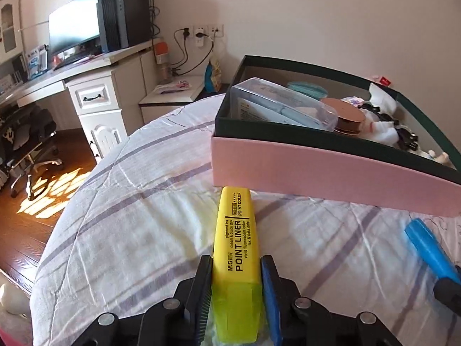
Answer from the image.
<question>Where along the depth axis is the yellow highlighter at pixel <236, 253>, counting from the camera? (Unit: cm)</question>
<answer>~11.0 centimeters</answer>
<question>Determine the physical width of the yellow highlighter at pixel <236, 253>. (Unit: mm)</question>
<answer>~24 millimeters</answer>
